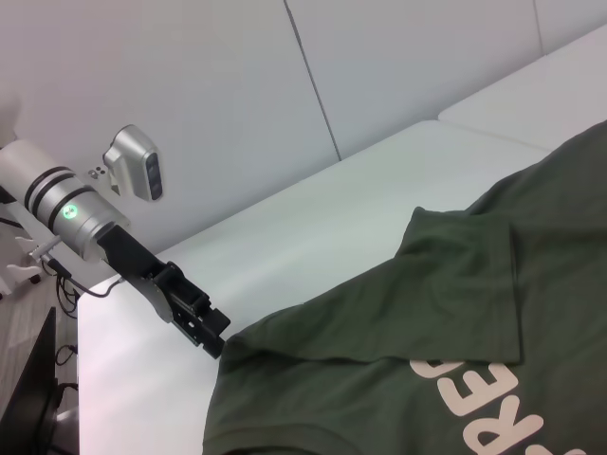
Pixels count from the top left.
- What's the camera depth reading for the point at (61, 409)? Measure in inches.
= 39.3
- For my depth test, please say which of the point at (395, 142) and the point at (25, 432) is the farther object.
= point at (395, 142)
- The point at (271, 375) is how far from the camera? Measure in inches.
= 20.1
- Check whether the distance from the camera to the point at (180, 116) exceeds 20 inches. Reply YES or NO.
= YES
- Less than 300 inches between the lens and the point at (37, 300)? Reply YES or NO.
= YES
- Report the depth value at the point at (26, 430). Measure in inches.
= 30.7
